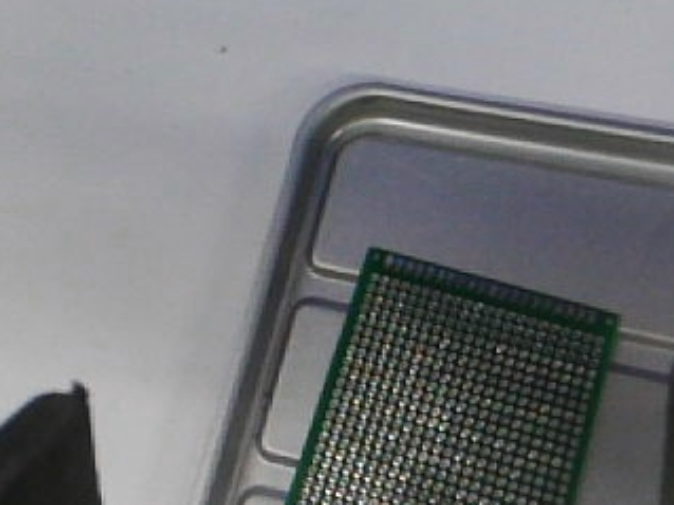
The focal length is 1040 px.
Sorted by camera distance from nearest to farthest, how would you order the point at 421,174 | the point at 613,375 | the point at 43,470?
the point at 43,470 → the point at 613,375 → the point at 421,174

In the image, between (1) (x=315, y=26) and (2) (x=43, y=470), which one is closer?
(2) (x=43, y=470)

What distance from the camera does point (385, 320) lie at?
24.4cm

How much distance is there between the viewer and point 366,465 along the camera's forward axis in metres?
0.236

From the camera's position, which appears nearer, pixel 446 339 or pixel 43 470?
pixel 43 470

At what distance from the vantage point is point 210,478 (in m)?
0.240

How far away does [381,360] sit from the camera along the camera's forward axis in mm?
242

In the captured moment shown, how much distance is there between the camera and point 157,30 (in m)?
0.281

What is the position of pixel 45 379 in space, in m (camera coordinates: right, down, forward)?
(-0.071, 0.031, 0.260)

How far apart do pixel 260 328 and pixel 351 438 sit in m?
0.034

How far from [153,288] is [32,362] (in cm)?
3.4

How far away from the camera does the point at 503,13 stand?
0.263 meters

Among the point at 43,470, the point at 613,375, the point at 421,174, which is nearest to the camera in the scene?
the point at 43,470

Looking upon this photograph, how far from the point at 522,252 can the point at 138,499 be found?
106 millimetres

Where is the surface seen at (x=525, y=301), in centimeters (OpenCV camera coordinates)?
(4.3, 1.1, 23.9)

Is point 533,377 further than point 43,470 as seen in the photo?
Yes

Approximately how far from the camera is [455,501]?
0.231 meters

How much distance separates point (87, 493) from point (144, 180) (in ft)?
0.534

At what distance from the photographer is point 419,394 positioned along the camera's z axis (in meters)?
0.238

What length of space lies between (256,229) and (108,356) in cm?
4.7

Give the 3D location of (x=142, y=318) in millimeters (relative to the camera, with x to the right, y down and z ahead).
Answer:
(-48, 16, 260)

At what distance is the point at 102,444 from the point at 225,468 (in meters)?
0.032

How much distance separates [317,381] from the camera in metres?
0.245
